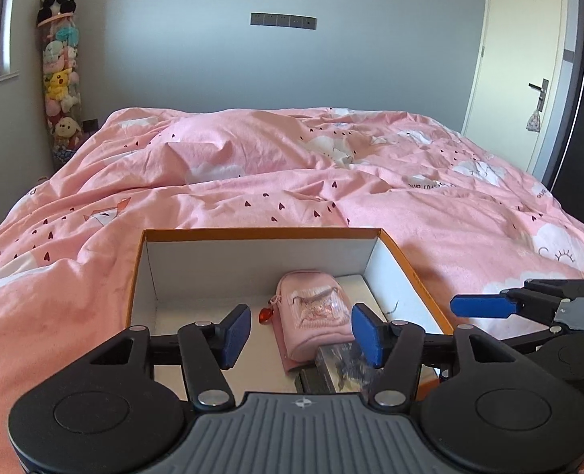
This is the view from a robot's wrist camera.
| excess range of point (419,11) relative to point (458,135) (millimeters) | 431 |
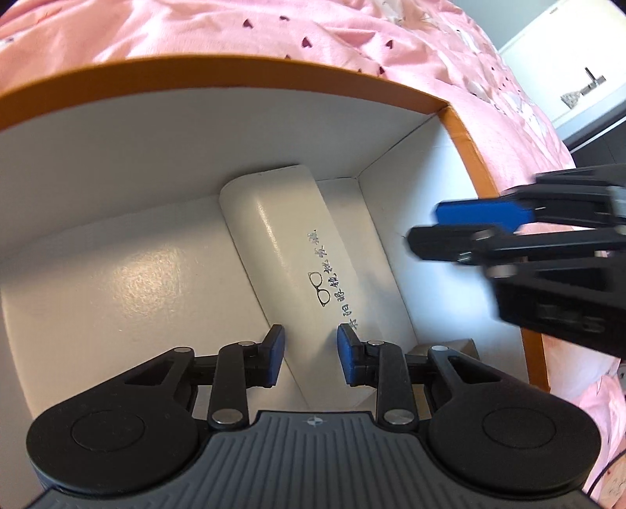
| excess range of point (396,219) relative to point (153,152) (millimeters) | 117 |
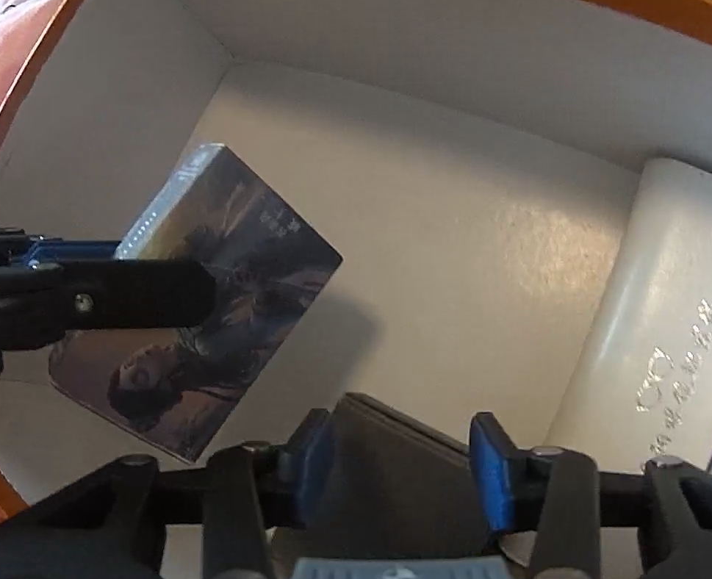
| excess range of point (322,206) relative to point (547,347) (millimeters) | 46 |
